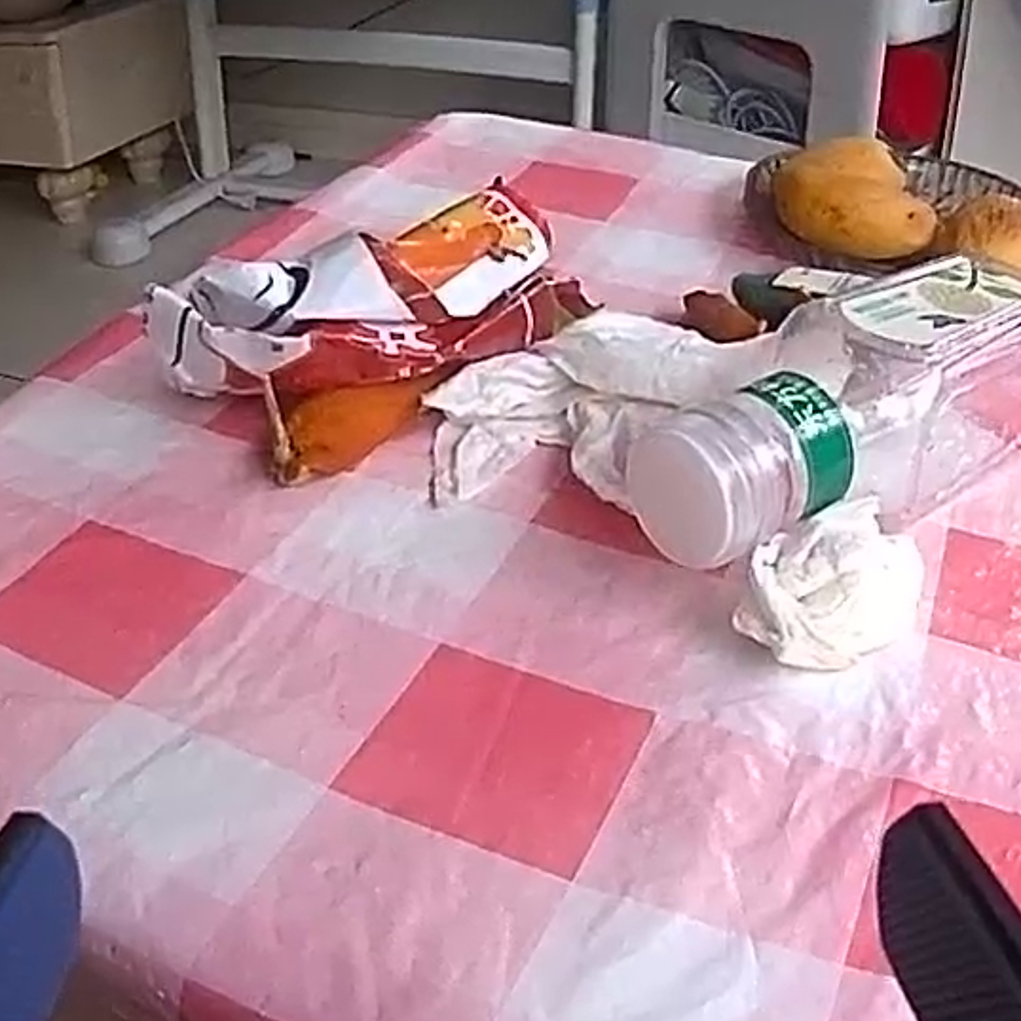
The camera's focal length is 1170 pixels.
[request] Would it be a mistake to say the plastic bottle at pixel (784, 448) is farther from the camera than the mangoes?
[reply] Yes.
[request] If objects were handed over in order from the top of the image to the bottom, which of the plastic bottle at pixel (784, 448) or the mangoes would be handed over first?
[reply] The mangoes.
